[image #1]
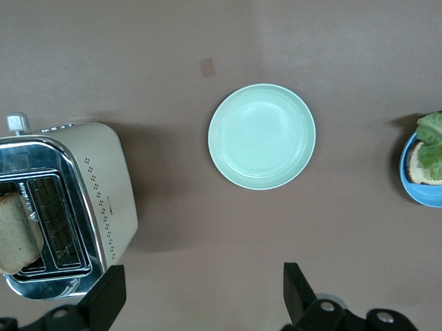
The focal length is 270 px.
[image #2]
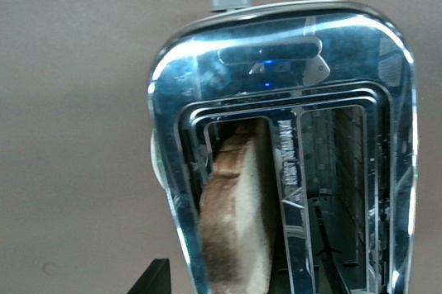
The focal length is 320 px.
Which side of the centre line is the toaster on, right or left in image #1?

left

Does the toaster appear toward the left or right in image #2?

right

